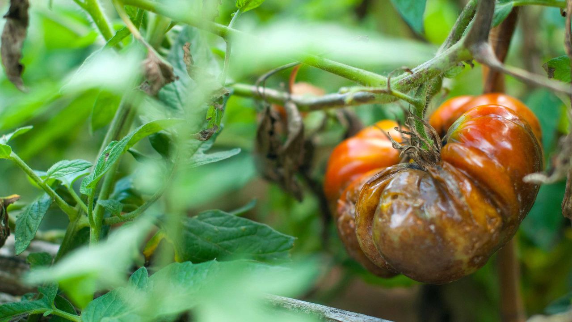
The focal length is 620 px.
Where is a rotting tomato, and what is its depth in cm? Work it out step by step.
Position in the image: (453, 199)
Endpoints: (372, 262), (539, 126)
Size in pixels = √((539 - 372)² + (262 - 126)²) = 215 px
Real size ≈ 8.6 cm
Distance = focal length × real size / size in pixels = 620 × 8.6 / 215 = 24.8 cm
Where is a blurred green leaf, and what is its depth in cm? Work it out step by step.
Position in the image: (229, 239)
Endpoints: (167, 234), (293, 243)
Size in pixels = √((293 - 167)² + (243 - 234)²) = 126 px
Real size ≈ 6.1 cm
Distance = focal length × real size / size in pixels = 620 × 6.1 / 126 = 30.0 cm
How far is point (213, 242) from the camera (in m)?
0.300
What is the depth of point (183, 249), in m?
0.295
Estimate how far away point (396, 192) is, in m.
0.251
